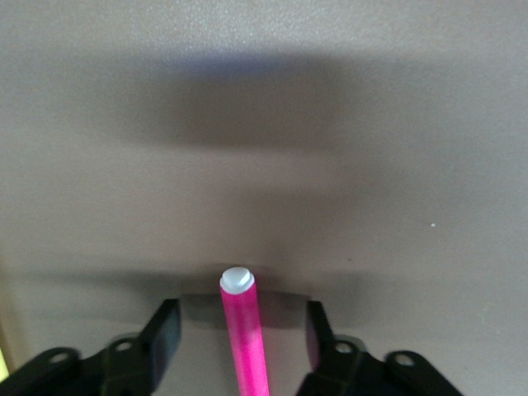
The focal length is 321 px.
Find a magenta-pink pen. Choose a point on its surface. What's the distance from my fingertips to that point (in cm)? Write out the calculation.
Where the fingertips would meet: pixel (245, 315), depth ≈ 16.4 cm
Magenta-pink pen: pixel (245, 331), depth ≈ 14.6 cm
Forward = object depth - fingertip depth = 14.6 - 16.4 = -1.8 cm
Right of the fingertips ≈ 0.1 cm
Down from the fingertips ≈ 0.1 cm
Straight-line distance = sqrt(forward^2 + right^2 + down^2) = sqrt((-1.8)^2 + 0.1^2 + 0.1^2) = 1.8 cm
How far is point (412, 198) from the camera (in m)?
0.133
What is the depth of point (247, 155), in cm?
12.7
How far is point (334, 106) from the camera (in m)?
0.120
